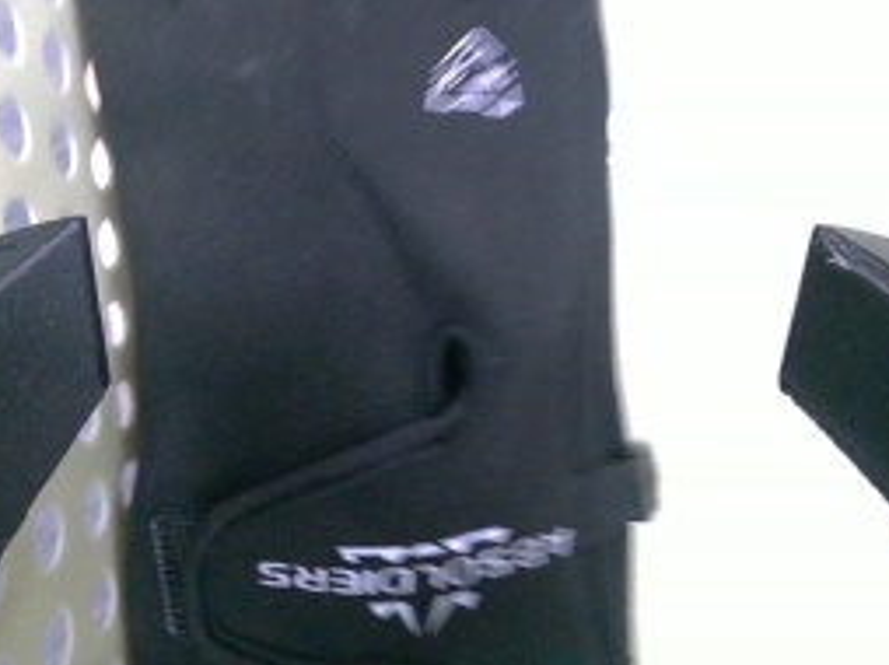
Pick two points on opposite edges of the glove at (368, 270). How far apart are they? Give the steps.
True span ≈ 8.2 cm
Endpoints: (133, 292), (607, 248)
Span in the image = √((607 - 133)² + (292 - 248)²) = 476 px
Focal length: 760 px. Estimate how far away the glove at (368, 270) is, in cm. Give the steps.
Depth = focal length × true span / span in the image = 760 × 8.2 / 476 = 13.1 cm
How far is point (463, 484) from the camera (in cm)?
12.0
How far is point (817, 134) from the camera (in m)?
0.161
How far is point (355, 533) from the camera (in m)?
0.118
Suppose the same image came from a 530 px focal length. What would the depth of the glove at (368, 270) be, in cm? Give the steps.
Depth = focal length × true span / span in the image = 530 × 8.2 / 476 = 9.1 cm
